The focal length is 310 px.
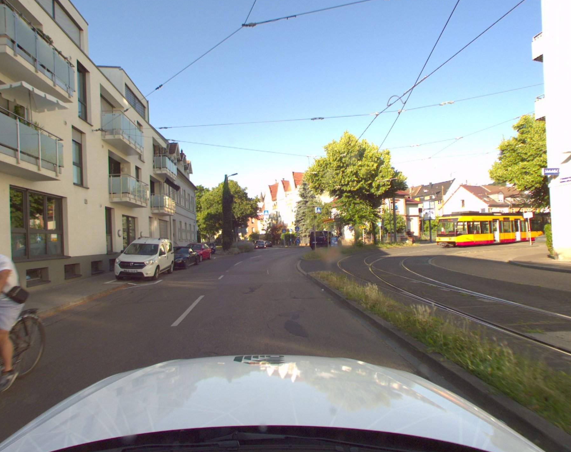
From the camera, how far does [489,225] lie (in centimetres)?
3278

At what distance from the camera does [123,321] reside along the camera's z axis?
6.24 m

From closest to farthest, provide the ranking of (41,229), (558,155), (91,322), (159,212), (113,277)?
(91,322) < (41,229) < (113,277) < (558,155) < (159,212)

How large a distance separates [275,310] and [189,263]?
12204 millimetres

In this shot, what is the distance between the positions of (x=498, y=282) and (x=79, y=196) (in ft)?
50.4

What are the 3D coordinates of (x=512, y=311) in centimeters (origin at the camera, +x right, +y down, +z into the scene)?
(410, 157, 607)

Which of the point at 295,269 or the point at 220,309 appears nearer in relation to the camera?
the point at 220,309

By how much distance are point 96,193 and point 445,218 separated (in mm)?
30204

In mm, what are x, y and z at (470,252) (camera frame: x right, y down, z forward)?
(12123, 1823, 21872)

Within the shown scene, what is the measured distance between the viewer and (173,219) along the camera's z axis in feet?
91.1

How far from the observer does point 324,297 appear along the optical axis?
836 cm

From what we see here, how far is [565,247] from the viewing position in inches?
587

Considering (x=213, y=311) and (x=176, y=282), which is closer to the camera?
(x=213, y=311)

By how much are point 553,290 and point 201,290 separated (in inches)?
363

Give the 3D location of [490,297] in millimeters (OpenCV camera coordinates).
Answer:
(4535, 1615, 7389)

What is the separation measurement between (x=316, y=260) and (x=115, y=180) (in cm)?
1267

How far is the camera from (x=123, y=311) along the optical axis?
723cm

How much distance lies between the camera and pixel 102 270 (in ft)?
46.3

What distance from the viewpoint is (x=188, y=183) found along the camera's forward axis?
34.6m

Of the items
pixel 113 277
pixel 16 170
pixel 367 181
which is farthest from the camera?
pixel 367 181

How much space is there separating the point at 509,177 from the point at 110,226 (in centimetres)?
3625

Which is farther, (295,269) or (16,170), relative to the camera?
(295,269)

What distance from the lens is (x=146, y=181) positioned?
21.0 metres
